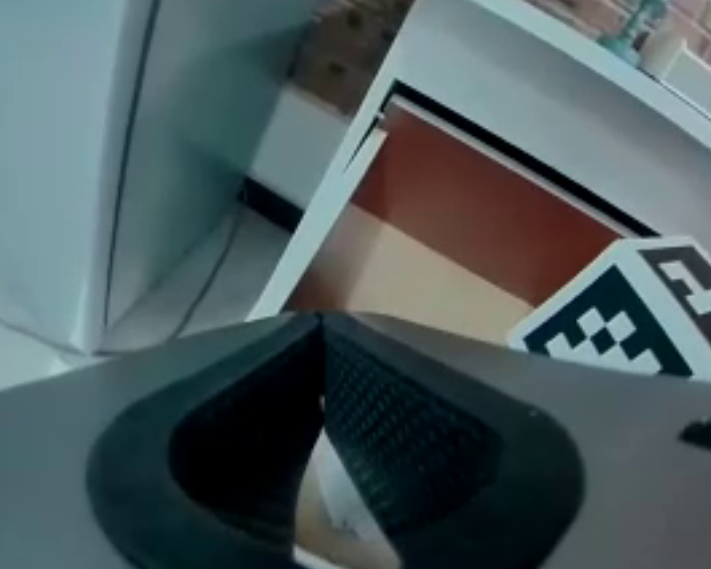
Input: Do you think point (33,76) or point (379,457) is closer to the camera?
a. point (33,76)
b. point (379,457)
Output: b.
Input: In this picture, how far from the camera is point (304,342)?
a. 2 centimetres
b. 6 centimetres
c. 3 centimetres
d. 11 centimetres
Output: d.
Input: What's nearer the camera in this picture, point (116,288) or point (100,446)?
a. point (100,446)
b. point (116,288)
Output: a.
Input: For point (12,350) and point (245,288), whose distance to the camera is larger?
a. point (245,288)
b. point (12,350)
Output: a.
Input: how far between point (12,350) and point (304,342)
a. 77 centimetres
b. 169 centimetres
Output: a.
